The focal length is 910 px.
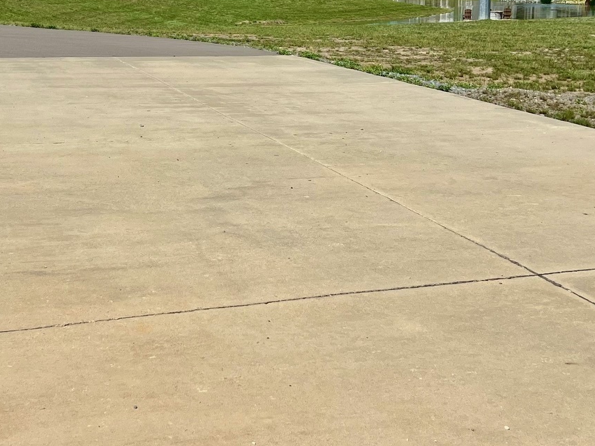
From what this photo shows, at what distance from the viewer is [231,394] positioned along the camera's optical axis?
11.8 ft

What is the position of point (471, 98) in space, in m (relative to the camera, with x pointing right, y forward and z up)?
(2.26, 11.97, 1.63)

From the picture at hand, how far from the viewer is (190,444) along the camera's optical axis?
3.23 m

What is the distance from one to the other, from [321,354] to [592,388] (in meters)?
1.10

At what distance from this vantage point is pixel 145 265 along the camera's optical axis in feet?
16.4

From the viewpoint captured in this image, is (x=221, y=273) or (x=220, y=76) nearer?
(x=221, y=273)

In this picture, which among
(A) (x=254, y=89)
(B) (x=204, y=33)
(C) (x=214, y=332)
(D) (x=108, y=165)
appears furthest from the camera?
(B) (x=204, y=33)

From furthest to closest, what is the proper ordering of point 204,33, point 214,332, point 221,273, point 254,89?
point 204,33 > point 254,89 > point 221,273 > point 214,332

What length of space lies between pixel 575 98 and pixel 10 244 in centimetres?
927

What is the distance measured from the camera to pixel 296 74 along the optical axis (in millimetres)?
14233

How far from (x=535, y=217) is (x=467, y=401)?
2.87 meters

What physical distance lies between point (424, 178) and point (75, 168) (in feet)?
9.19

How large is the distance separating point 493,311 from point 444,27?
1014 inches

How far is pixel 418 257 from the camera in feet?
17.4

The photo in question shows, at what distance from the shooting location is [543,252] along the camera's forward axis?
544 cm

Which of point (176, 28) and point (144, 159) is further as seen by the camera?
point (176, 28)

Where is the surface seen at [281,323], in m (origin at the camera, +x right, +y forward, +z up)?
(-0.08, 4.31, -0.47)

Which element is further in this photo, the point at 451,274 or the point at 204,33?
the point at 204,33

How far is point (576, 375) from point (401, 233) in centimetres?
205

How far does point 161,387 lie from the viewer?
11.9 ft

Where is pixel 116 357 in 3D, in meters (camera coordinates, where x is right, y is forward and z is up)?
(-0.78, 3.89, -0.57)

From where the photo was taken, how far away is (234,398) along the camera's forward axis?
357 cm

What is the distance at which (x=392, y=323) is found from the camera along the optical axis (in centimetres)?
434
